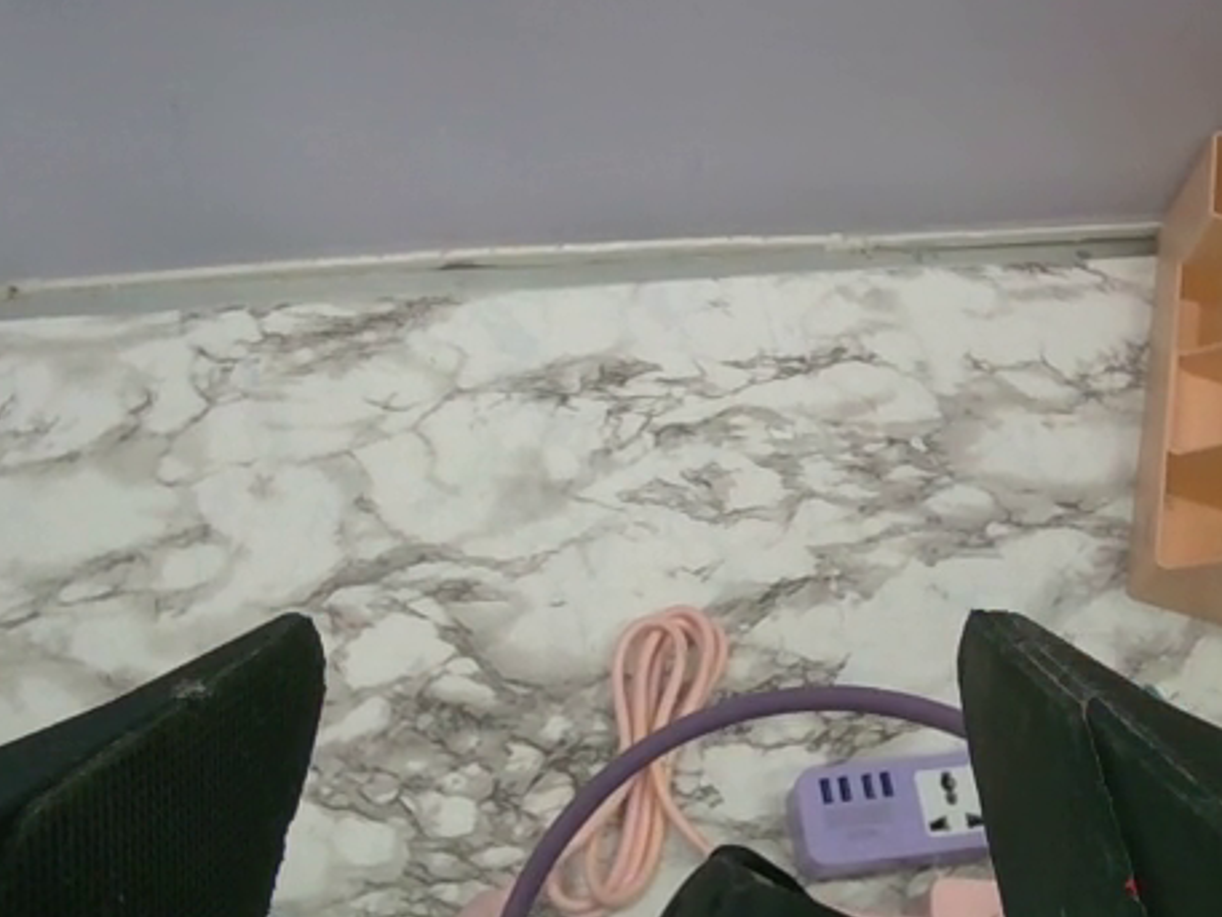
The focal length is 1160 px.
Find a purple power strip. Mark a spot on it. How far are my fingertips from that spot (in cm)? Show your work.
Where the fingertips would meet: pixel (641, 637), depth ≈ 14.9 cm
Purple power strip: pixel (889, 814), depth ≈ 57.6 cm
Forward = object depth - fingertip depth = 57.6 - 14.9 = 42.7 cm
Right of the fingertips ≈ 10.2 cm
Down from the fingertips ≈ 14.1 cm
Total distance = √(forward² + right² + down²) = √(42.7² + 10.2² + 14.1²) = 46.1 cm
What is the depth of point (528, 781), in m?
0.598
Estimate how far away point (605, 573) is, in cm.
66.4
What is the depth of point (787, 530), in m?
0.691
